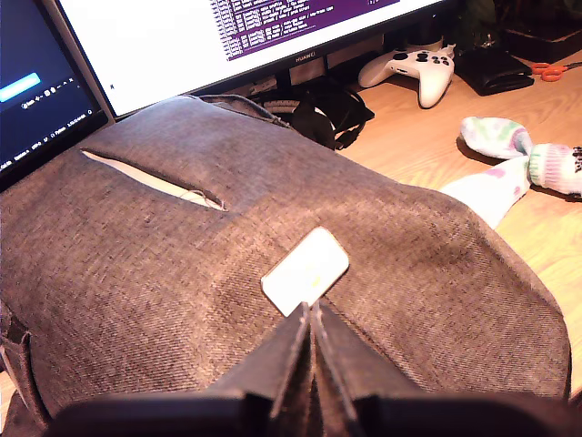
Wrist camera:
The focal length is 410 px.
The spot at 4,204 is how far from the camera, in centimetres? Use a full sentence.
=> The z-distance from the camera to the spot at 4,204 is 35.1 centimetres.
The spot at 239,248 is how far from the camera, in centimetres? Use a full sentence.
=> The z-distance from the camera to the spot at 239,248 is 22.8 centimetres.
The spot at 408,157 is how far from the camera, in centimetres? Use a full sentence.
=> The z-distance from the camera to the spot at 408,157 is 57.2 centimetres.
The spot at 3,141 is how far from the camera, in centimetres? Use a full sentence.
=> The z-distance from the camera to the spot at 3,141 is 42.4 centimetres.
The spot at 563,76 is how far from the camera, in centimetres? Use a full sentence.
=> The z-distance from the camera to the spot at 563,76 is 65.2 centimetres.
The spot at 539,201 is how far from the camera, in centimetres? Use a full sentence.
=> The z-distance from the camera to the spot at 539,201 is 47.7 centimetres.
